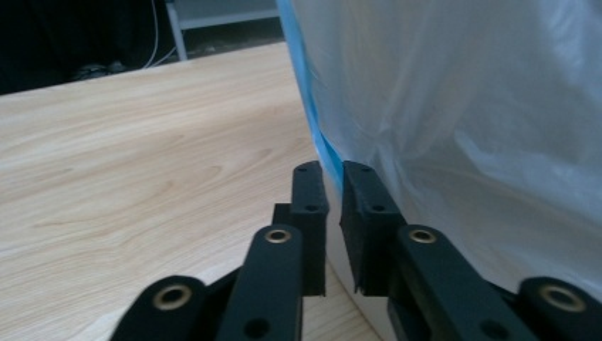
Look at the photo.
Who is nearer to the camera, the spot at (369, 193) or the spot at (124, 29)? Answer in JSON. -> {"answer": "spot at (369, 193)"}
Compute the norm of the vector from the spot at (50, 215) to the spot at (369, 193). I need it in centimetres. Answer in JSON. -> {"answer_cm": 25.5}
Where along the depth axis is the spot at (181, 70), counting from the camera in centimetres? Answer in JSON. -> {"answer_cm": 41.1}
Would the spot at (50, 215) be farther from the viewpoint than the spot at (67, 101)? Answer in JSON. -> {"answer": false}
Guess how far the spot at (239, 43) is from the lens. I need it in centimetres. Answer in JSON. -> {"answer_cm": 205.0}
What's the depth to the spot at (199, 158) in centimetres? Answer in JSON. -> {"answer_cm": 28.2}
